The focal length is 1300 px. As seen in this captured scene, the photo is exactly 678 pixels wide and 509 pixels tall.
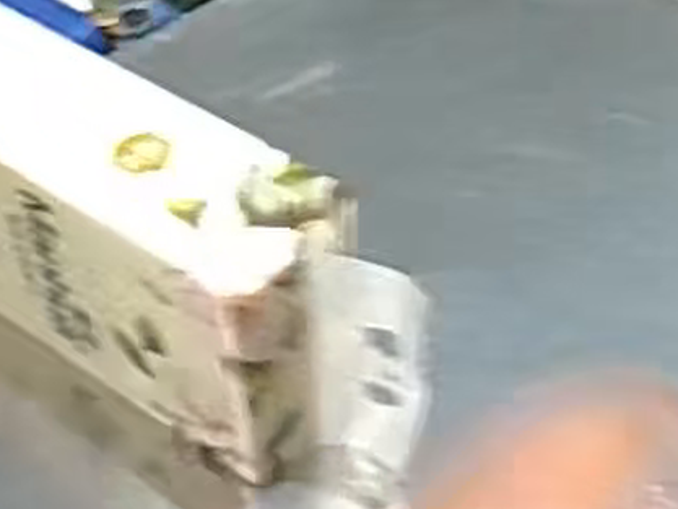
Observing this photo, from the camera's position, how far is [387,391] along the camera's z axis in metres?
0.66

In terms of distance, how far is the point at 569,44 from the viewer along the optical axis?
96.2 cm

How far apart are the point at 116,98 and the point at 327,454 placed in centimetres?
22.0

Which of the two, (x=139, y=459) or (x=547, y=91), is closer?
(x=139, y=459)

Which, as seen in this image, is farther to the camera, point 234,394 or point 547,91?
point 547,91

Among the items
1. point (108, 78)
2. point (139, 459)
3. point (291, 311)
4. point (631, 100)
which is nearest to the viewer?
point (291, 311)

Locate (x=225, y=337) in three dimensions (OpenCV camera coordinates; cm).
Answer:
(-5.4, 3.9, 60.8)

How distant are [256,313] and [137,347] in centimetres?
10.0

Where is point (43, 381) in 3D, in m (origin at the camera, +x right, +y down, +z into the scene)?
(-0.177, 0.076, 0.764)

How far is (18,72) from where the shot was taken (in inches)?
26.74

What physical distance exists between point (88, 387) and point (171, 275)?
0.16 m

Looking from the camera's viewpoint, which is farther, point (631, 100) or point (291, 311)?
point (631, 100)

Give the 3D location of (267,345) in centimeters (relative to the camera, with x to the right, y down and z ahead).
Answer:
(-3.4, 4.4, 62.2)

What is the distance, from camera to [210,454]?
2.298ft

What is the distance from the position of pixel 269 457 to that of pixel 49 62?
241mm

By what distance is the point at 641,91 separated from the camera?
0.92 metres

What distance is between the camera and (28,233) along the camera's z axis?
669mm

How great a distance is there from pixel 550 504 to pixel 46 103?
387 mm

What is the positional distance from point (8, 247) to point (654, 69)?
47.6 cm

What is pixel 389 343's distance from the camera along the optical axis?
0.63 metres

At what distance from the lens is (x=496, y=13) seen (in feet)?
3.25

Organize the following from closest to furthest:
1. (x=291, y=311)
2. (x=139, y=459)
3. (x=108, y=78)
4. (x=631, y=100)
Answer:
(x=291, y=311) → (x=108, y=78) → (x=139, y=459) → (x=631, y=100)

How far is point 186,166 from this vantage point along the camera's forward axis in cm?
63.4
